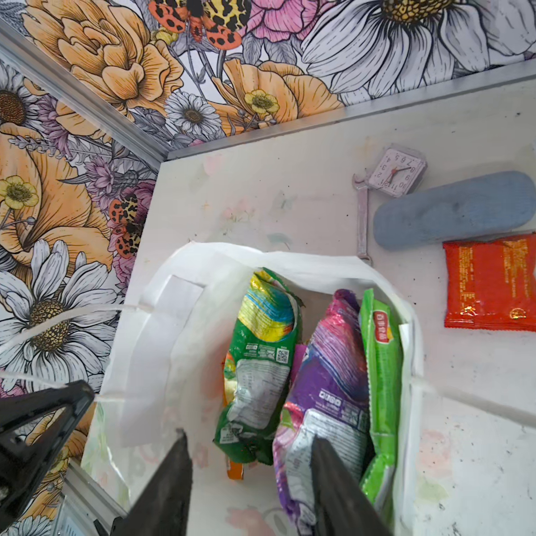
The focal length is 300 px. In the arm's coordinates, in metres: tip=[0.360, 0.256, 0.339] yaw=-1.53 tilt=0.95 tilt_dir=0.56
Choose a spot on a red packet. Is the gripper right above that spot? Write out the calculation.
Red packet: at (493, 282)
Spot straight below the gripper: (353, 423)
Gap right in the image ≈ 0.105 m
Gap up in the image ≈ 0.119 m
Image right, in the arm's axes = (cos(yaw), sin(yaw)) = (cos(-1.53), sin(-1.53)) = (0.041, -0.999)
Image up, in the arm's axes = (-sin(yaw), cos(yaw)) = (0.999, 0.041)
Move = gap right · image right + gap up · image up = 0.105 · (0.041, -0.999) + 0.119 · (0.999, 0.041) = (0.123, -0.100) m
Target = tip + move = (0.360, 0.256) + (0.123, -0.100) = (0.483, 0.156) m
Distance to move = √(0.123² + (-0.100)²) = 0.159 m
Lined up (within 0.02 m)? 0.159 ≥ 0.02, so no
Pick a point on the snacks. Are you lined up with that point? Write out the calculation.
Snacks: at (326, 371)
Spot straight below the gripper: (353, 423)
Gap right in the image ≈ -0.012 m
Gap up in the image ≈ 0.029 m
Image right, in the arm's axes = (cos(yaw), sin(yaw)) = (cos(-1.53), sin(-1.53)) = (0.041, -0.999)
Image up, in the arm's axes = (-sin(yaw), cos(yaw)) = (0.999, 0.041)
Move = gap right · image right + gap up · image up = -0.012 · (0.041, -0.999) + 0.029 · (0.999, 0.041) = (0.028, 0.013) m
Target = tip + move = (0.360, 0.256) + (0.028, 0.013) = (0.388, 0.269) m
Distance to move = √(0.028² + 0.013²) = 0.031 m
Lined up (within 0.02 m)? 0.031 ≥ 0.02, so no
